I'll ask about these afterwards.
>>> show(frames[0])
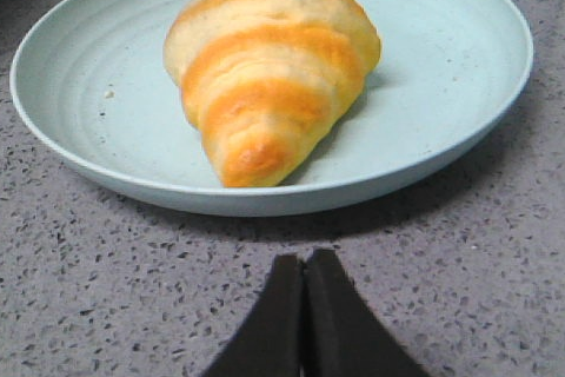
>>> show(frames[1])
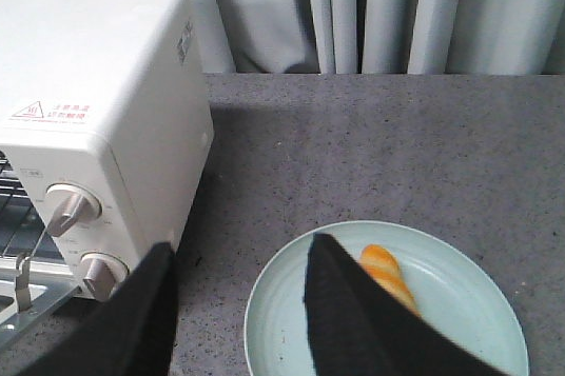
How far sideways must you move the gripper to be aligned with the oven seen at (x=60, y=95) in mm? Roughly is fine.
Left by 118 millimeters
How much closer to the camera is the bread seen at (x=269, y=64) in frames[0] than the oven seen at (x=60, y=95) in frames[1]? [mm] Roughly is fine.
148 millimeters
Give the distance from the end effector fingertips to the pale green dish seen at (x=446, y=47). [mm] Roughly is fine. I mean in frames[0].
173 millimeters
